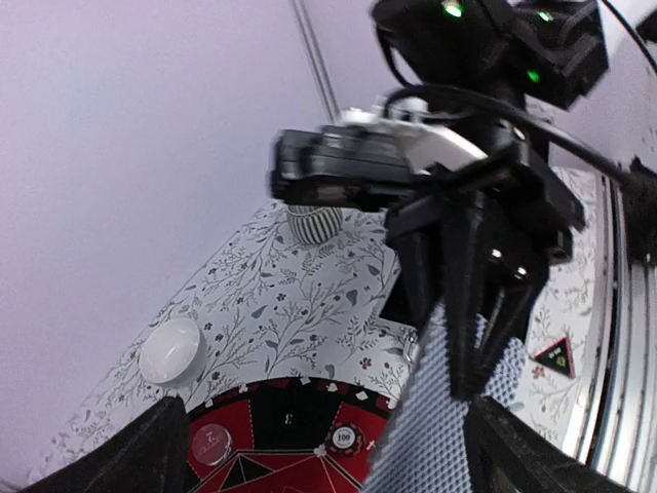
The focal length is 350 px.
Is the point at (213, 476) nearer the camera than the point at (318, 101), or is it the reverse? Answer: The point at (213, 476)
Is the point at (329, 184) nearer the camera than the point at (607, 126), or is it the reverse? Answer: The point at (329, 184)
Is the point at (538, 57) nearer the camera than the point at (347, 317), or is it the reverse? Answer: The point at (538, 57)
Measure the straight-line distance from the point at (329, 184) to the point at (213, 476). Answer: 43.2 cm
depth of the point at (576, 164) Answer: 60.8 cm
